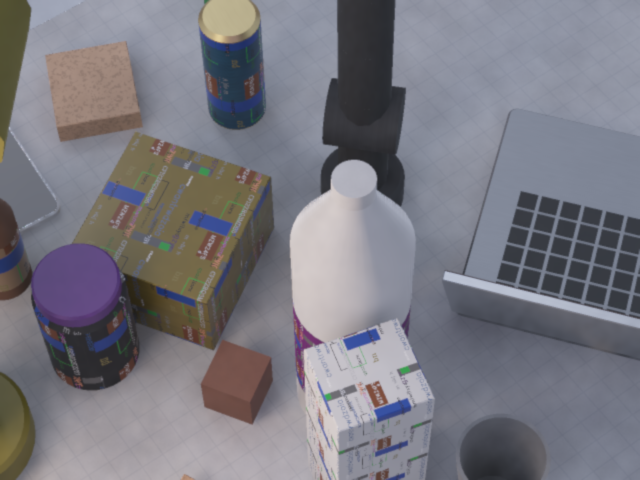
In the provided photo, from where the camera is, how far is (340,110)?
4.186ft

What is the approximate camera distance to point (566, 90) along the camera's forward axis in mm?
1462

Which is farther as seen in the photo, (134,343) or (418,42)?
(418,42)

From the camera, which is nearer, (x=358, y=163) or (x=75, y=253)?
(x=358, y=163)

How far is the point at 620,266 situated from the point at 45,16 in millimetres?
1297

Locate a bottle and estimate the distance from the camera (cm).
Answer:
(349, 263), 107.1 cm

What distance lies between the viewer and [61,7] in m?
2.406

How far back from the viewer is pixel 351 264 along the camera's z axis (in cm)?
107.1

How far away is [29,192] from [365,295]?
0.433 meters

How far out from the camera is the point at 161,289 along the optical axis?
4.153 feet

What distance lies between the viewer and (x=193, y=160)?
1.326 meters

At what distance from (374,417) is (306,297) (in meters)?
0.103

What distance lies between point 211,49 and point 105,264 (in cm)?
22.9

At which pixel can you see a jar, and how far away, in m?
[85, 316], 1.203 m

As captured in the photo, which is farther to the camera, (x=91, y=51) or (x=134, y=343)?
(x=91, y=51)

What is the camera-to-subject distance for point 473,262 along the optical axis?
135.3 cm

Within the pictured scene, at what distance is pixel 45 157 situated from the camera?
1.428m

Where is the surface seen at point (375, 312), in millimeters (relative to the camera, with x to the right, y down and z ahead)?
(39, 51, 1110)

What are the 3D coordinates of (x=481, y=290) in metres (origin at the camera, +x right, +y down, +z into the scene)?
(0.116, 0.036, 1.136)
